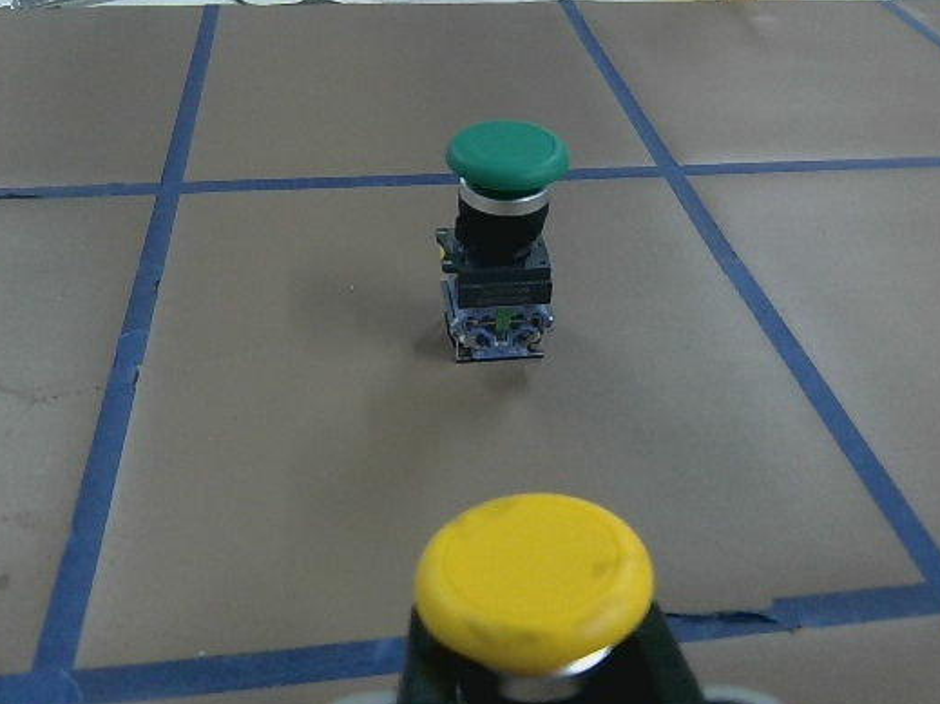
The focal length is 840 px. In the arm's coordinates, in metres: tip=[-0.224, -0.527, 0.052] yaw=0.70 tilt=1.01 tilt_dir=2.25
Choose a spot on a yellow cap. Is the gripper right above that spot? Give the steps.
Yellow cap: at (535, 583)
Going straight down, the gripper lands at: (535, 662)
Gap right in the image ≈ -0.002 m
Gap up in the image ≈ -0.004 m
Image right, in the arm's axes = (cos(yaw), sin(yaw)) = (cos(0.70), sin(0.70)) = (0.765, 0.644)
Image up, in the arm's axes = (-sin(yaw), cos(yaw)) = (-0.644, 0.765)
Move = gap right × image right + gap up × image up = -0.002 × (0.765, 0.644) + (-0.004) × (-0.644, 0.765) = (0.001, -0.004) m
New position = tip + move = (-0.224, -0.527) + (0.001, -0.004) = (-0.223, -0.531) m
Distance to move = √(0.001² + (-0.004)²) = 0.004 m
Lined up (within 0.02 m)? 0.004 < 0.02, so yes
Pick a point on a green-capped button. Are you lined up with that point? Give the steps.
Green-capped button: at (508, 158)
Going straight down, the gripper lands at: (535, 662)
Gap right in the image ≈ -0.001 m
Gap up in the image ≈ 0.149 m
Image right, in the arm's axes = (cos(yaw), sin(yaw)) = (cos(0.70), sin(0.70)) = (0.765, 0.644)
Image up, in the arm's axes = (-sin(yaw), cos(yaw)) = (-0.644, 0.765)
Move = gap right × image right + gap up × image up = -0.001 × (0.765, 0.644) + 0.149 × (-0.644, 0.765) = (-0.097, 0.113) m
New position = tip + move = (-0.224, -0.527) + (-0.097, 0.113) = (-0.321, -0.414) m
Distance to move = √((-0.097)² + 0.113²) = 0.149 m
Lined up (within 0.02 m)? 0.149 ≥ 0.02, so no
